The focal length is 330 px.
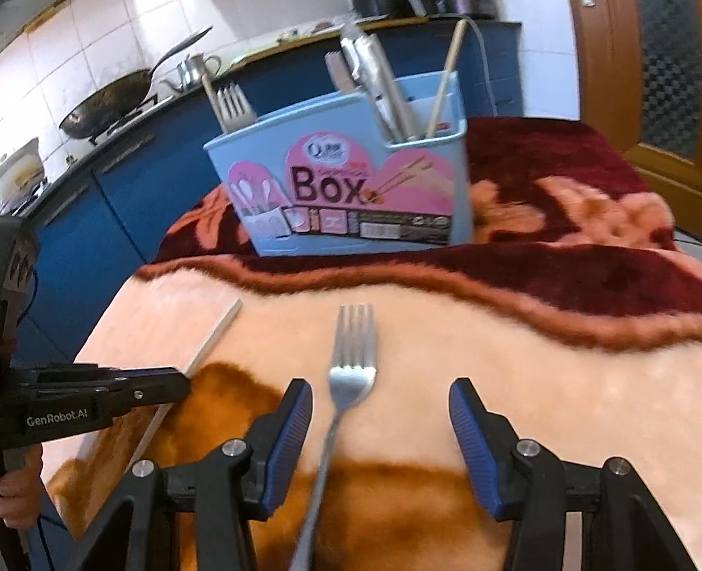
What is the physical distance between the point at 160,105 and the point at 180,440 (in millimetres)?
699

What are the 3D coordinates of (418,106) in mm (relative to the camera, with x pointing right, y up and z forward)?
(46, 130, 207)

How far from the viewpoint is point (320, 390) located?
0.522ft

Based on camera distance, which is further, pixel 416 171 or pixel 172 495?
pixel 416 171

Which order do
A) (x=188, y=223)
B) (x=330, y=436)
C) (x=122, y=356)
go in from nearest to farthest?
(x=330, y=436) → (x=122, y=356) → (x=188, y=223)

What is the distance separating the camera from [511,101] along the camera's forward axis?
1152 millimetres

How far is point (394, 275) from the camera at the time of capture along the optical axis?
204mm

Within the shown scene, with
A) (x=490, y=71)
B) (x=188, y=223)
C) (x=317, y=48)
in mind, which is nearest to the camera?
(x=188, y=223)

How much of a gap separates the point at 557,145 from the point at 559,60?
1.19m

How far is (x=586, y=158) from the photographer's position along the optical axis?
0.26 meters

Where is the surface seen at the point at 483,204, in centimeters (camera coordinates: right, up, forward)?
(10.6, 6.7, 24.3)

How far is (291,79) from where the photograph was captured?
0.69 meters

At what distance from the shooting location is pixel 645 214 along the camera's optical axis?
0.592 ft

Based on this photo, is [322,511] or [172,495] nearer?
[172,495]

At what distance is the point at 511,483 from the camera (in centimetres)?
6.1

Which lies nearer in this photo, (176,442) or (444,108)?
(176,442)

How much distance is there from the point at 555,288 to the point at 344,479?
0.15 metres

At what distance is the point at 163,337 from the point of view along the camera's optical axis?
0.767ft

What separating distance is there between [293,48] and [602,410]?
882 mm

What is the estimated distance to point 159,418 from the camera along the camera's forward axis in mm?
174

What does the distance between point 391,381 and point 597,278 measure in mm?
134

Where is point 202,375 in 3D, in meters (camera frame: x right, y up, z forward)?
(-0.097, -0.057, 0.191)

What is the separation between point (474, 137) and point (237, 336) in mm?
344
